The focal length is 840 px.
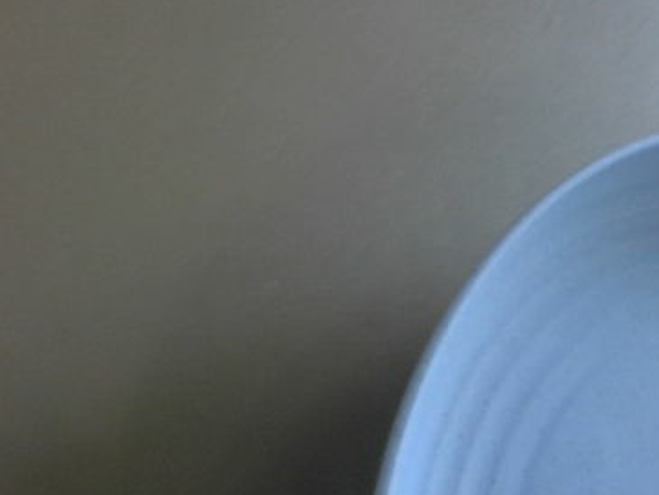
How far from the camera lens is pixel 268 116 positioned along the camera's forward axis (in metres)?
0.20

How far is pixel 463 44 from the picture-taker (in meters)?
0.22

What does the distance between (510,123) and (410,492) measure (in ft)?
0.33

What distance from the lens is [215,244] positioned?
187 millimetres

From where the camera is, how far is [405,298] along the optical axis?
0.674ft

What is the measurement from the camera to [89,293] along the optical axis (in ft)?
0.58

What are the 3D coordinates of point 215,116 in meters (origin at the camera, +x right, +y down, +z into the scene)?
(-0.026, -0.030, 0.191)

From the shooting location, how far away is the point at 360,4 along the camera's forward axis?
0.21 m

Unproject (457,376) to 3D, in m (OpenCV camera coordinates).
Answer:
(0.027, 0.027, 0.180)

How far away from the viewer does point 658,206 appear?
20.5 cm

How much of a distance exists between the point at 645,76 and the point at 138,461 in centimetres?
17.4

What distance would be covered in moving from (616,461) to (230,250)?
10.5cm

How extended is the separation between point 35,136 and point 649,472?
0.16 meters

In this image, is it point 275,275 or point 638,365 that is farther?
point 638,365

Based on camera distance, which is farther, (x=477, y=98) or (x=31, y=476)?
(x=477, y=98)

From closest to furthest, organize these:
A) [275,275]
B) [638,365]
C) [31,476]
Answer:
[31,476]
[275,275]
[638,365]

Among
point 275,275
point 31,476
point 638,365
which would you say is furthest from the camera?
point 638,365

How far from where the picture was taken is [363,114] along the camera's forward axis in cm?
20.5

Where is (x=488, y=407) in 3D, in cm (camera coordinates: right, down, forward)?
(3.5, 3.5, 18.7)

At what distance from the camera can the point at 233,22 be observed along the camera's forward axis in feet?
0.64

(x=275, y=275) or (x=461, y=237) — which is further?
(x=461, y=237)

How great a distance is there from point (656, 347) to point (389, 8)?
109mm

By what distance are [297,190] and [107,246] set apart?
0.04m
